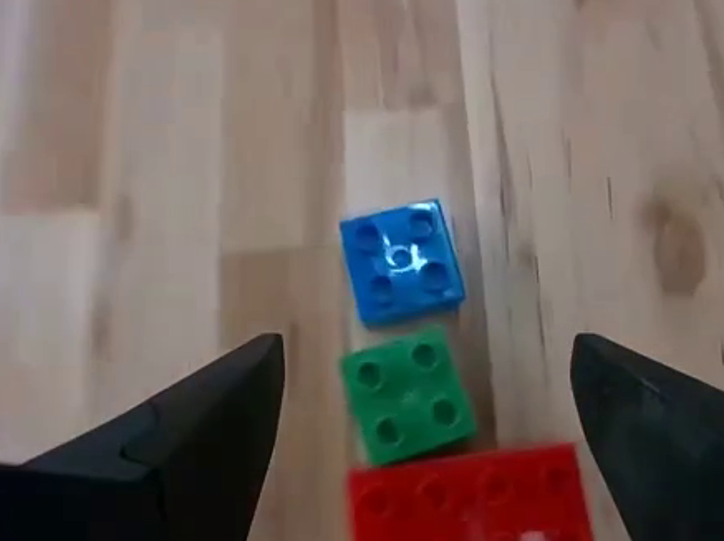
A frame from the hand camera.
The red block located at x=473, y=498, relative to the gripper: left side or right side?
Right
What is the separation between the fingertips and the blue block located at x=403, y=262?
54 millimetres
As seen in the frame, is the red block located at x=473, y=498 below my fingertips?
Yes
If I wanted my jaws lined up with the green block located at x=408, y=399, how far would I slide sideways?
Left 4 millimetres
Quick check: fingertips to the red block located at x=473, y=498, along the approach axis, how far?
6 millimetres
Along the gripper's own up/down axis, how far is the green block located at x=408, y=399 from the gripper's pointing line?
Down 30 millimetres
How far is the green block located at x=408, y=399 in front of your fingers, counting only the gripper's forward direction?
31 millimetres
